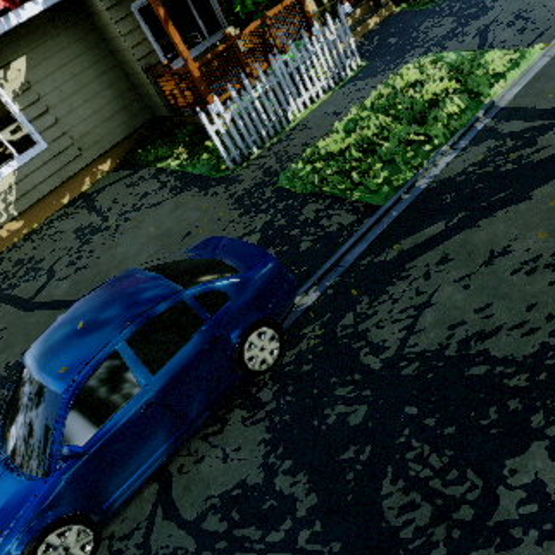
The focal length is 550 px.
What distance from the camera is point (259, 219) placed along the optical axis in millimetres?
9411

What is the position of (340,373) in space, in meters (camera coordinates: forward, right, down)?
(5.86, 0.69, 1.04)

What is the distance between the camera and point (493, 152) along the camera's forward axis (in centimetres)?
794

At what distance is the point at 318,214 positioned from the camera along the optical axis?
8.76 m

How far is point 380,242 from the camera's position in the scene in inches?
296

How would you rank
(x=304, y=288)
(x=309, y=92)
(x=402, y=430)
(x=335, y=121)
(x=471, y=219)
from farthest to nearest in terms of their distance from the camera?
(x=309, y=92), (x=335, y=121), (x=304, y=288), (x=471, y=219), (x=402, y=430)

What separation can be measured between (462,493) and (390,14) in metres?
13.4

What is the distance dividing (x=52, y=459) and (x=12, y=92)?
1027cm

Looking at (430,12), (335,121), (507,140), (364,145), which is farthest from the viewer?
(430,12)

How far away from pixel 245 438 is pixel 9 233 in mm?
9886

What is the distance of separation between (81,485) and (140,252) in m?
5.67

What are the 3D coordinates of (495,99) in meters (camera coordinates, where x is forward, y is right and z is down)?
(9.15, 3.59, -2.85)

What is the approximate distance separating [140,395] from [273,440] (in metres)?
1.35

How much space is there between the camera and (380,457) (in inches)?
186

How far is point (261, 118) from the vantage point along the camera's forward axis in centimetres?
1276

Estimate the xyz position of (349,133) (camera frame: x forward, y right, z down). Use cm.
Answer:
(1049, 138, -250)

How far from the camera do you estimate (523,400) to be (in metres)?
4.44

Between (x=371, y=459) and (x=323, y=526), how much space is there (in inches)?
29.1

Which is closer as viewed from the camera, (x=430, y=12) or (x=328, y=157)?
(x=328, y=157)

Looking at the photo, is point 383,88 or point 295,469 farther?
point 383,88

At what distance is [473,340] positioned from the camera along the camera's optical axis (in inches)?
209

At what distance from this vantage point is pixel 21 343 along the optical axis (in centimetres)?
973

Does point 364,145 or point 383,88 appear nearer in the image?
point 364,145
